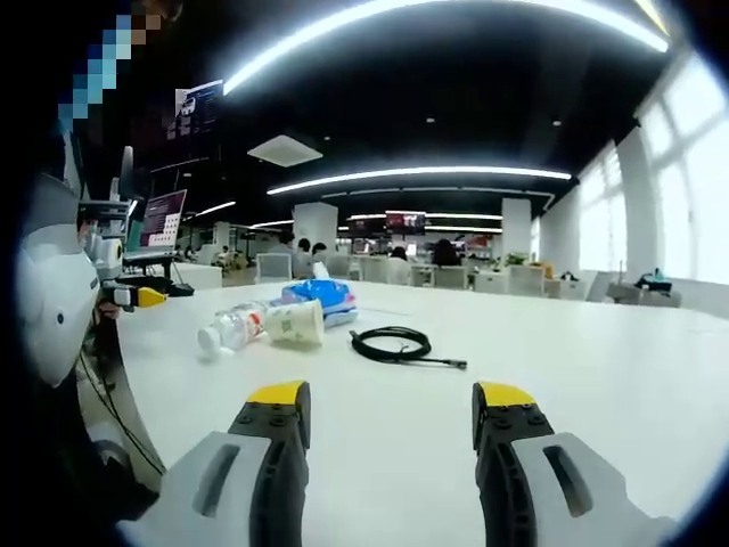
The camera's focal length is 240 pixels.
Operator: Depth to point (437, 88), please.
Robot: 2.12 m
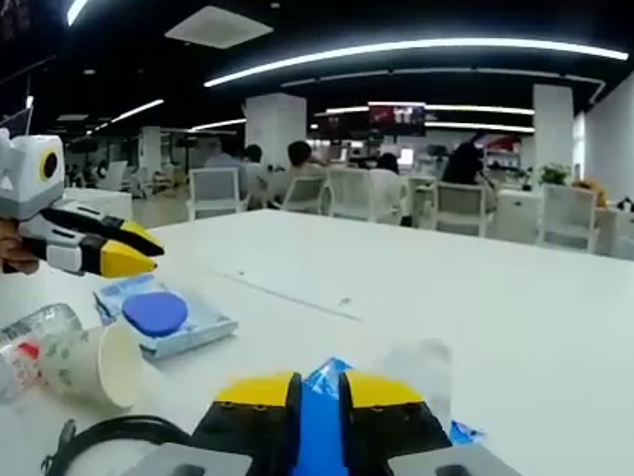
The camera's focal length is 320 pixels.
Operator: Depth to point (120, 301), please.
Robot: 0.38 m
